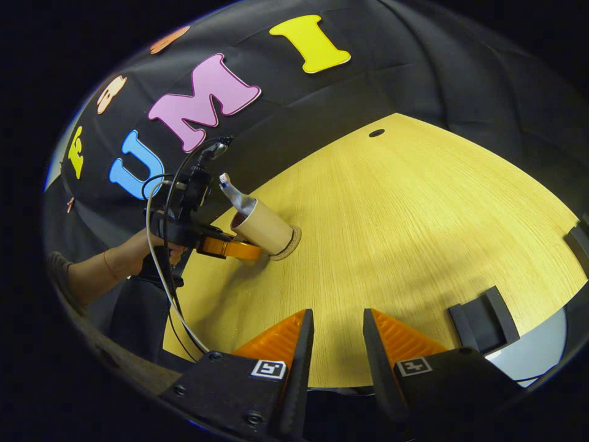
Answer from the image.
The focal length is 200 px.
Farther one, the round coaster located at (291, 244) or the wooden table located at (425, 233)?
the round coaster

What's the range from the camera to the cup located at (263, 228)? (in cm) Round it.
34cm

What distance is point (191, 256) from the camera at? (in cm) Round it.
93cm

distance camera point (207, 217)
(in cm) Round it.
92cm

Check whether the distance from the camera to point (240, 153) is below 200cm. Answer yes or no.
yes

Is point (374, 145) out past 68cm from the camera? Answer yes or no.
no

